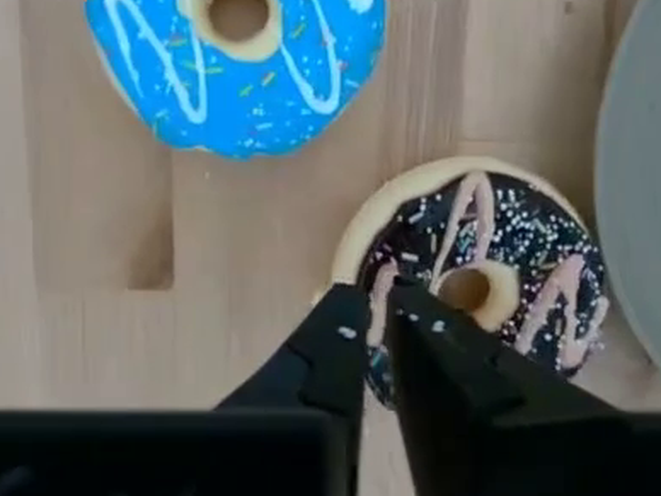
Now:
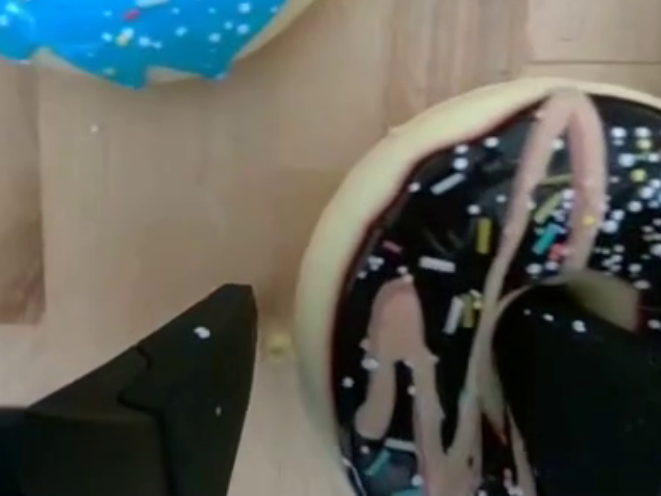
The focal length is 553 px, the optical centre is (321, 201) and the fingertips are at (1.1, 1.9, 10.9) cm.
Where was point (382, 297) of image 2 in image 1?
[381, 272]
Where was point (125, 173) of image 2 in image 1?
[225, 201]
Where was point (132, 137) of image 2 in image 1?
[232, 182]
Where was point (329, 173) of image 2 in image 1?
[347, 199]
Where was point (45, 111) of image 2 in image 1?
[175, 162]
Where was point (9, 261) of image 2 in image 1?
[150, 252]
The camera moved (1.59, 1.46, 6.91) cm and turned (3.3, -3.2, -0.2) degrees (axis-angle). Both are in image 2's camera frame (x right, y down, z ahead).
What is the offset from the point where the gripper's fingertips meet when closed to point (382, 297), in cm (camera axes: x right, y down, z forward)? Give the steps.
In image 1: (381, 272)
Lens distortion: small
Without the rotation = (381, 272) rotated by (-3.3, 3.2, 0.2) degrees = (413, 306)
Disparity in x = 413 - 382 = 31 px
Pixels from centre = 413 - 321 = 92 px
Depth = (focal length * move right - pixels from centre * move ahead) / disparity = (553 * 1.59 - 92 * 6.91) / 31 = (879.27 - 635.72) / 31 = 243.55 / 31 = 7.9 cm
Right of the camera = (x - centre x) * depth / focal length = (382 - 321) * 7.9 / 553 = 0.9 cm
Down from the camera = (y - centre y) * depth / focal length = (297 - 201) * 7.9 / 553 = 1.4 cm
From the fingertips = (right, down, depth) - fingertips = (0.9, 1.4, 7.9) - (1.1, 1.9, 10.9) = (-0.2, -0.5, -3.0) cm
Would the fingertips close on that exact spot? maybe
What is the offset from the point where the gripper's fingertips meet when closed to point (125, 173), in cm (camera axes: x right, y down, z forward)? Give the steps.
In image 1: (225, 201)
Lens distortion: small
Without the rotation = (225, 201) rotated by (-3.3, 3.2, 0.2) degrees = (256, 232)
Disparity in x = 256 - 125 = 131 px
Pixels from centre = 256 - 321 = -65 px
Depth = (focal length * move right - pixels from centre * move ahead) / disparity = (553 * 1.59 - (-65) * 6.91) / 131 = (879.27 - (-449.15)) / 131 = 1328.42 / 131 = 10.1 cm
Right of the camera = (x - centre x) * depth / focal length = (125 - 321) * 10.1 / 553 = -3.6 cm
Down from the camera = (y - centre y) * depth / focal length = (173 - 201) * 10.1 / 553 = -0.5 cm
From the fingertips = (right, down, depth) - fingertips = (-3.6, -0.5, 10.1) - (1.1, 1.9, 10.9) = (-4.7, -2.4, -0.8) cm
Would the fingertips close on that exact spot? no
